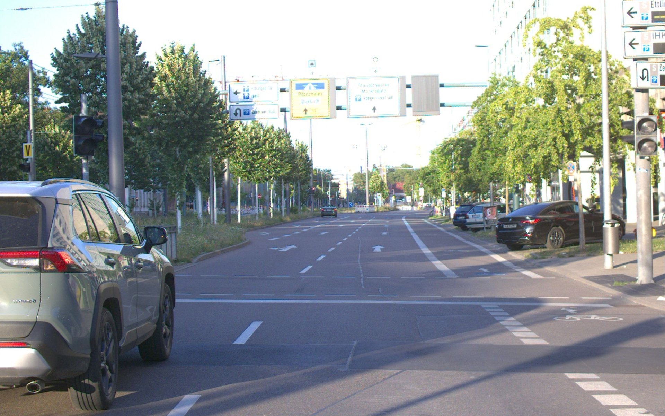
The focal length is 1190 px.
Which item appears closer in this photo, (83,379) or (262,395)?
(83,379)

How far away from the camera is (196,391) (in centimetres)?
944

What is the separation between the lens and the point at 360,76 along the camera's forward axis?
55931 mm

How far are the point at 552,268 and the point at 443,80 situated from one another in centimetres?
2843

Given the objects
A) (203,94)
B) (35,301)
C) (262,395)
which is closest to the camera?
(35,301)

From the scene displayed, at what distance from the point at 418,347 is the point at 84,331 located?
5405mm

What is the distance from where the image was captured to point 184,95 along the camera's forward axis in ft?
140

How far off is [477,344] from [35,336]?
643 cm

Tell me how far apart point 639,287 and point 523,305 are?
14.1ft

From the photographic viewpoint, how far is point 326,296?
63.5 feet

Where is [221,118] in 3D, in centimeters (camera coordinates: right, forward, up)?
(-404, 4424, 315)

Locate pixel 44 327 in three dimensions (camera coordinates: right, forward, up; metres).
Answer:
(-1.77, 7.35, -0.76)

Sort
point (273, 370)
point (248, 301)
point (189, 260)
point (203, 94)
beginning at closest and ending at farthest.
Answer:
point (273, 370) → point (248, 301) → point (189, 260) → point (203, 94)

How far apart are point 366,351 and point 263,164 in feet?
203

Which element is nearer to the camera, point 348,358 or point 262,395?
point 262,395

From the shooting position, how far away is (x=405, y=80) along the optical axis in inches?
2190

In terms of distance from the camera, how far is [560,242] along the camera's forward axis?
3590 cm

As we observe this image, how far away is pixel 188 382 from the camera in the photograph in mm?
9830

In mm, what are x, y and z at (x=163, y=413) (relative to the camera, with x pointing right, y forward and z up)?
(-1198, 8511, -1489)

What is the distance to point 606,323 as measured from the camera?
49.7ft

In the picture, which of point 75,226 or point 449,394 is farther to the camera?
point 449,394

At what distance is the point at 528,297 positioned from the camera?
64.1ft

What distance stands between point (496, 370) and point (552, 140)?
21.0 metres
